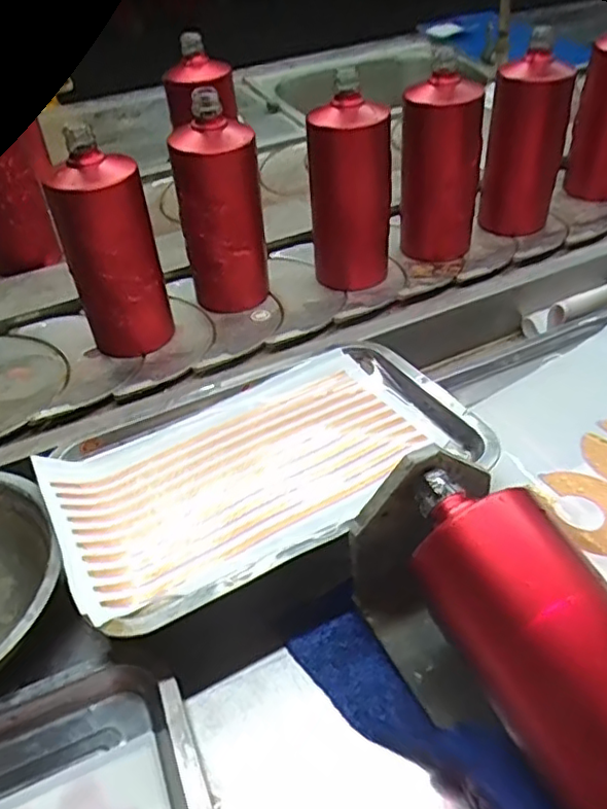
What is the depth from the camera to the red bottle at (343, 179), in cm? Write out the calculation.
Opposite edges: (348, 66), (348, 293)
Physical span parallel to the image plane ≈ 23.7 cm
Span in pixels = 293 − 66 = 227 px
Focal length ≈ 640 px
Depth = focal length × physical span / span in pixels = 640 × 23.7 / 227 = 66.8 cm
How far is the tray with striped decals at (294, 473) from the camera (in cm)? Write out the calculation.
Opposite edges: (69, 587), (484, 423)
Physical span parallel to the image plane ≈ 33.5 cm
Span in pixels = √((484 − 69)² + (587 − 423)²) = 446 px
Depth = focal length × physical span / span in pixels = 640 × 33.5 / 446 = 48.1 cm
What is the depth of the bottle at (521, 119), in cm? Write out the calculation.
Opposite edges: (542, 26), (514, 237)
Physical span parallel to the image plane ≈ 25.0 cm
Span in pixels = √((542 − 514)² + (237 − 26)²) = 213 px
Depth = focal length × physical span / span in pixels = 640 × 25.0 / 213 = 75.1 cm
